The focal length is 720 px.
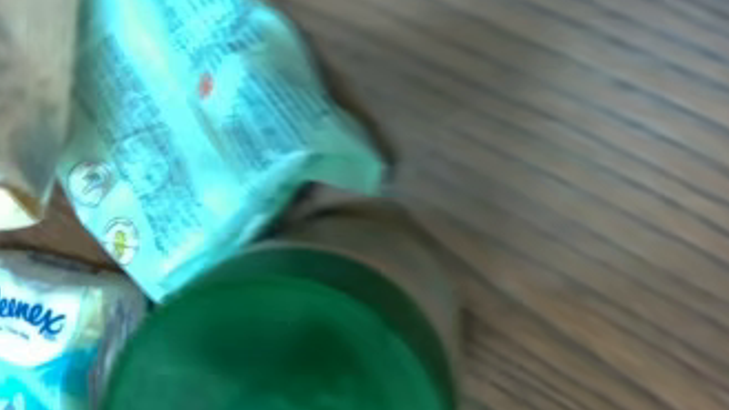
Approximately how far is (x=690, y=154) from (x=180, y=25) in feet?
0.439

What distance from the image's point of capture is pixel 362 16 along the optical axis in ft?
0.650

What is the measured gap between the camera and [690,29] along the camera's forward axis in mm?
187

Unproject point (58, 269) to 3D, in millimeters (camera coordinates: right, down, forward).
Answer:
(-86, 18, 203)

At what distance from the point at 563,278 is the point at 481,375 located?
0.119 ft

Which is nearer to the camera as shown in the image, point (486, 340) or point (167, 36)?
point (167, 36)

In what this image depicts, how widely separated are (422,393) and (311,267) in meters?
0.029

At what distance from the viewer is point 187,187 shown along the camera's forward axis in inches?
7.03

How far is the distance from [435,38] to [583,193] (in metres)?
0.057

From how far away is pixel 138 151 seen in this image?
0.184 m

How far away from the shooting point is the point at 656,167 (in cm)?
19.1

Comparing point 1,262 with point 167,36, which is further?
point 1,262

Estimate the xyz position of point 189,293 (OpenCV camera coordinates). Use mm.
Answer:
(-30, 15, 123)

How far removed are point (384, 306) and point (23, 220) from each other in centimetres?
10.3

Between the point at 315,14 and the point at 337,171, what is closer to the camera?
the point at 337,171

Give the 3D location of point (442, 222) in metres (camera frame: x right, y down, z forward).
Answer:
(0.022, 0.005, 0.200)

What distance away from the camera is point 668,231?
192mm

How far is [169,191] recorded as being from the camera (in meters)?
0.180

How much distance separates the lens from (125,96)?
7.21 inches

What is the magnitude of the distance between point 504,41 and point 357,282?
0.097 meters

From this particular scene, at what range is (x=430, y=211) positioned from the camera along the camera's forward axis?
20.0cm
